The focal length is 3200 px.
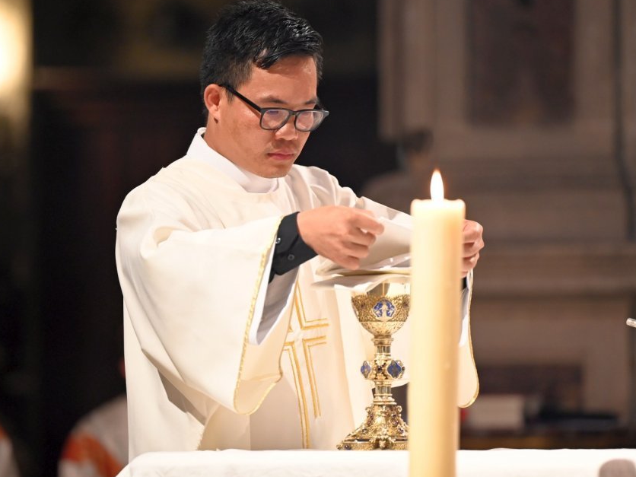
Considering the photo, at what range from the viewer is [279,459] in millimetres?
4707

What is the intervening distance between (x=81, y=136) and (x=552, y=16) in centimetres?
579

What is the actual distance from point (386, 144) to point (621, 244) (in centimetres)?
519

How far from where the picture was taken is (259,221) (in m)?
5.47

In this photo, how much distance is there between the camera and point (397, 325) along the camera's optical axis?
5781mm

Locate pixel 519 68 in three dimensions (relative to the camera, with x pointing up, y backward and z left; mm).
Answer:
(745, -14046, -887)

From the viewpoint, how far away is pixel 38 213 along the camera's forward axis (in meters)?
18.8

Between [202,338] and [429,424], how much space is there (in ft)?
5.38

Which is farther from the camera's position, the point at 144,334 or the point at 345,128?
the point at 345,128

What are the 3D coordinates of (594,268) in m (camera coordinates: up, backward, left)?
(-0.13, -13.66, -1.18)

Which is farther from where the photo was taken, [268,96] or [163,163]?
[163,163]

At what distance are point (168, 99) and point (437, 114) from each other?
529cm

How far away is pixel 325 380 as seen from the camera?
21.3ft

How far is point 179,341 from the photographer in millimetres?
5438

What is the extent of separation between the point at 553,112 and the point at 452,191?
0.58m

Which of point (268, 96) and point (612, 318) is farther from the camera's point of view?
point (612, 318)

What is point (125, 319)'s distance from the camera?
6133 millimetres

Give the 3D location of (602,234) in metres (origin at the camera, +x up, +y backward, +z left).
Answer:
(0.02, -13.86, -1.23)

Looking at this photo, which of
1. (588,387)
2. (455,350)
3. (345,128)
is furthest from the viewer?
(345,128)

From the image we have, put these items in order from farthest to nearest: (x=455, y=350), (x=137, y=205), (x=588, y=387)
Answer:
(x=588, y=387)
(x=137, y=205)
(x=455, y=350)

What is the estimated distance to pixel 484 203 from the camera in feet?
45.6

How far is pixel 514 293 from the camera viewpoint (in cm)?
1375

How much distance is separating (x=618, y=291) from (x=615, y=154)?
74 centimetres
